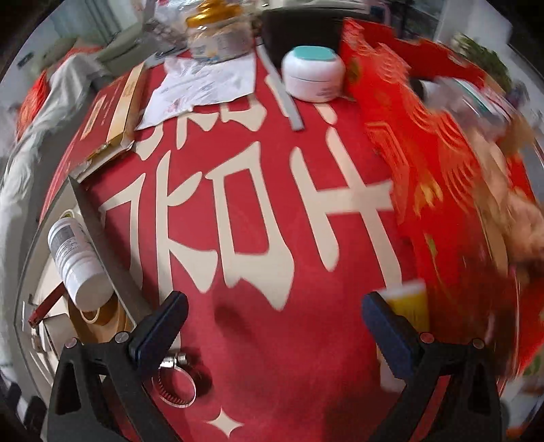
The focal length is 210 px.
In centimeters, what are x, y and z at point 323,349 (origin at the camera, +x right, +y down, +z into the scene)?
(3.1, 7.3, 11.4)

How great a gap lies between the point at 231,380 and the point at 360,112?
247 mm

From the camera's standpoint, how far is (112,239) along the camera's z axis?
5.89 inches

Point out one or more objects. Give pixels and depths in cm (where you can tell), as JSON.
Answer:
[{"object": "teal lid", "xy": [314, 53]}, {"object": "grey strip", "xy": [289, 105], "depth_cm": 17.8}, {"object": "metal hose clamp", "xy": [173, 384], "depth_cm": 10.9}]

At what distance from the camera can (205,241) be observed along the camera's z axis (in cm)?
14.2

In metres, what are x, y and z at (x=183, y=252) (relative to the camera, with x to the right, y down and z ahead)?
(-0.065, 0.014, 0.141)

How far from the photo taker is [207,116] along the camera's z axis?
0.186m

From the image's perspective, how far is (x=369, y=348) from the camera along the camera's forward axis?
111mm

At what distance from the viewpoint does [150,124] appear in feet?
0.627

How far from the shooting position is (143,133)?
0.627 ft

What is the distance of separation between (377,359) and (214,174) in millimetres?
183

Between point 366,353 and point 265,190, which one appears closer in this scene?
point 366,353

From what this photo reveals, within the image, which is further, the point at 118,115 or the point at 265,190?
the point at 118,115

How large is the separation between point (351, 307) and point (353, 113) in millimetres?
177

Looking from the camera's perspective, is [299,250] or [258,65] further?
[258,65]

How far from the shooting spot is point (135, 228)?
0.151 m

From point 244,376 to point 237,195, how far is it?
0.127m

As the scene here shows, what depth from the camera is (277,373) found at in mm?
111
